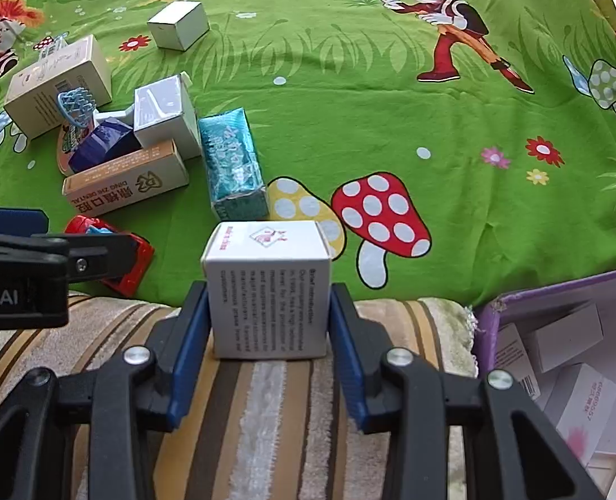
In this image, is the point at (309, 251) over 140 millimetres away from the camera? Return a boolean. false
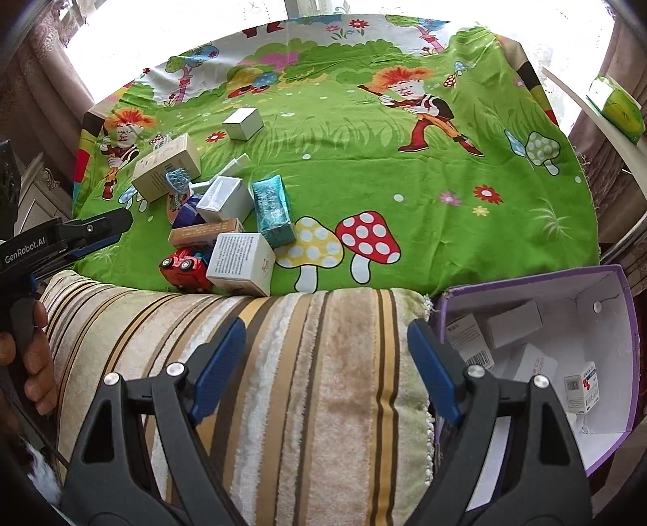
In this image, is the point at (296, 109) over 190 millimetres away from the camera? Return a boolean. true
